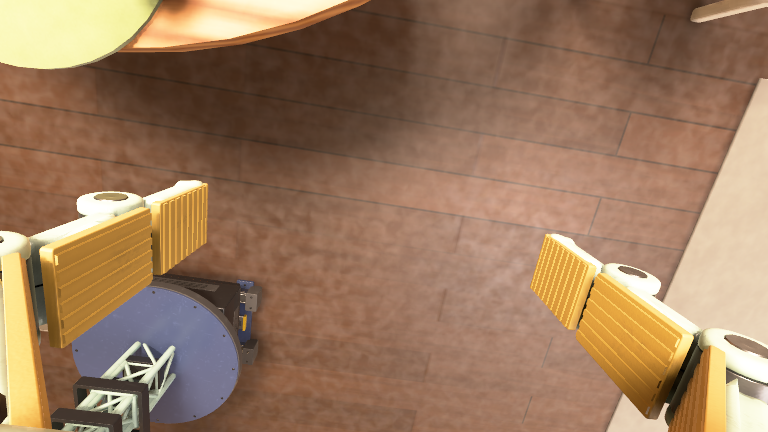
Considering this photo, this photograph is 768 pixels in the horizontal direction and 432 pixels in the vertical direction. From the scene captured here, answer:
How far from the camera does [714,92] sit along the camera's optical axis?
45.80 inches

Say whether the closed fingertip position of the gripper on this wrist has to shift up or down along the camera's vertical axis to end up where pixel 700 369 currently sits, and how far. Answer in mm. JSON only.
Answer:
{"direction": "down", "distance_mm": 30}

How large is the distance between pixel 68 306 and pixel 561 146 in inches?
51.53

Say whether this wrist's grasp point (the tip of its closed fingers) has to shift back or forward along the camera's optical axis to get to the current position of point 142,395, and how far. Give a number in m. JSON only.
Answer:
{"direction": "forward", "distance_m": 0.721}

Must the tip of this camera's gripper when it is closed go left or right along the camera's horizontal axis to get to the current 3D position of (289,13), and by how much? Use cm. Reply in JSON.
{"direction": "left", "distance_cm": 10.2}

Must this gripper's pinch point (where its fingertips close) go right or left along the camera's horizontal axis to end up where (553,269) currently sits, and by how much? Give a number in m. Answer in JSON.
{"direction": "right", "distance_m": 0.088}

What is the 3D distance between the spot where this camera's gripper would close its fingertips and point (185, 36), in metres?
0.384

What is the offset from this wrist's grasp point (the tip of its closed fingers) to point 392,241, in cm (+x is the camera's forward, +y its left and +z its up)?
(110.1, -3.3, -7.7)

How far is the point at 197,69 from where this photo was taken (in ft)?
3.697

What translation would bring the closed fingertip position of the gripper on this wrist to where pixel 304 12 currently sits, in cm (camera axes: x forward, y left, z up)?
(22.2, 8.6, 24.0)

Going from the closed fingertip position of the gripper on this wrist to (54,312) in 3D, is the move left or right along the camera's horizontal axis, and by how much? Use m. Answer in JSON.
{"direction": "left", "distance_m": 0.090}

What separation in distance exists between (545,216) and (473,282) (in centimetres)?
33.8

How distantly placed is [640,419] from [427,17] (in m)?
1.747

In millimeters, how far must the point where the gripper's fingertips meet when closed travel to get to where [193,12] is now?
385

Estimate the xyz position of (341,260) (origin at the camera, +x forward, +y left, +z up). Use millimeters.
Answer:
(1320, 150, -157)

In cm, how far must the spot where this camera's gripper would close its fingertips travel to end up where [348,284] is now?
117.9

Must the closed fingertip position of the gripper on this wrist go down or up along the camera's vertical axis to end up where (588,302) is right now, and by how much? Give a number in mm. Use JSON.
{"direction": "down", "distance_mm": 25}

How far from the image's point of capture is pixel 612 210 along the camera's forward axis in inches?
50.22

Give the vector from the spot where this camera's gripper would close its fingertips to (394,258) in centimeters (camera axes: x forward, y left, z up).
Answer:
(112.0, -4.1, -13.9)

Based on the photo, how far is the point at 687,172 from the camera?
123.9 centimetres
